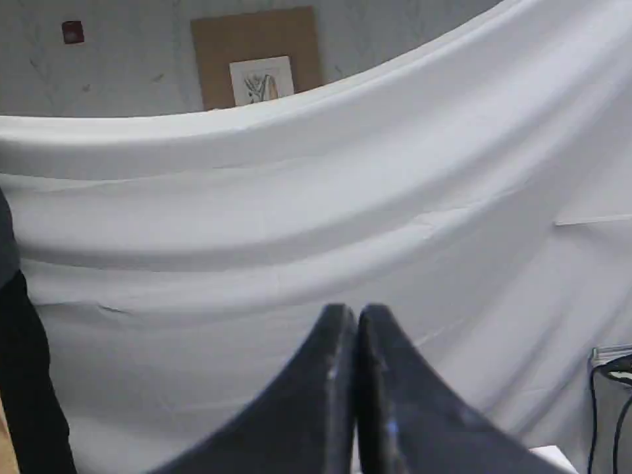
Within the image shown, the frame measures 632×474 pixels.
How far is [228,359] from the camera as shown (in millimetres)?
1260

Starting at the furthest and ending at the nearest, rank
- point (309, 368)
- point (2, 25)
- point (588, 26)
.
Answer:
point (2, 25)
point (588, 26)
point (309, 368)

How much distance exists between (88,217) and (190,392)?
409 mm

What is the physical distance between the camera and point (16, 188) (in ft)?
3.958

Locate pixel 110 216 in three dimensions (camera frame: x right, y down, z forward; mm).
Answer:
(-401, -42, 1206)

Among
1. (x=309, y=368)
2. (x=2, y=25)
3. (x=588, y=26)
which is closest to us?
(x=309, y=368)

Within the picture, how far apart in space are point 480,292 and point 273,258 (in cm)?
43.2

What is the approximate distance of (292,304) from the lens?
122.3 cm

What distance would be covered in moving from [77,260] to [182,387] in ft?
1.090

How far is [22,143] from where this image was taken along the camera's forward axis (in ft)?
3.884

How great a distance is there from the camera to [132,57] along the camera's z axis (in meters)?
4.140

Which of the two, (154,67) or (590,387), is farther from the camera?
(154,67)

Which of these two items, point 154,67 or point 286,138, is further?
point 154,67

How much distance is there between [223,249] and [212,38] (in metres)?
3.283

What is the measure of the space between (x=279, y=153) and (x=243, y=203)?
121 mm

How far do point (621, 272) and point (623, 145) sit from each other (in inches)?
10.45

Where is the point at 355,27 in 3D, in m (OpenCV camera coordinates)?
(0.277, -1.466, 4.117)

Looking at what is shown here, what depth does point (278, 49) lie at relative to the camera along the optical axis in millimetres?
4138

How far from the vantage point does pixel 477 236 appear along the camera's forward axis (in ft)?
3.903

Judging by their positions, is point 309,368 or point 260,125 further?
point 260,125

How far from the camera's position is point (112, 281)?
1228mm

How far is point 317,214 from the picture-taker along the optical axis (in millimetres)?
1189

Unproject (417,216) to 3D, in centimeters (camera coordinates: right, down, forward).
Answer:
(20.3, -4.0, 119.0)
